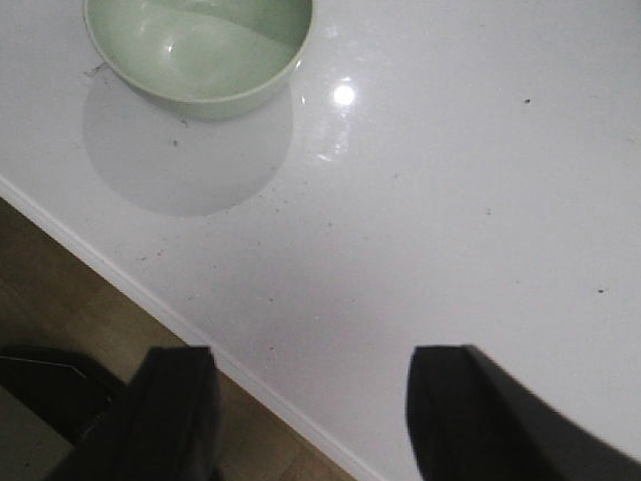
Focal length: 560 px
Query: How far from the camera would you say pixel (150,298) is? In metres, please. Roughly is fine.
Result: around 0.33 m
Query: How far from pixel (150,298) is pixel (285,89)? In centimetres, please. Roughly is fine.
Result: around 17 cm
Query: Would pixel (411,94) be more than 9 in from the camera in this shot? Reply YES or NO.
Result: YES
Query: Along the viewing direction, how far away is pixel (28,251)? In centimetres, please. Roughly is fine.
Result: around 106 cm
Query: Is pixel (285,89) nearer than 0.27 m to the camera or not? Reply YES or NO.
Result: NO
